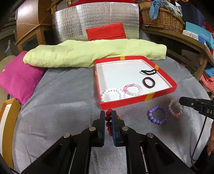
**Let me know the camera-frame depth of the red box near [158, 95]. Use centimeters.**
21.2

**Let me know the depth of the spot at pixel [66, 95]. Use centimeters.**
25.9

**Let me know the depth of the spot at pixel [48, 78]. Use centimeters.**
35.0

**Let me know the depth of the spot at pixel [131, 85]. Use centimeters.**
25.6

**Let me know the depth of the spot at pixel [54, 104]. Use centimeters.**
23.2

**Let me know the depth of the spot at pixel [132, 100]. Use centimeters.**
20.4

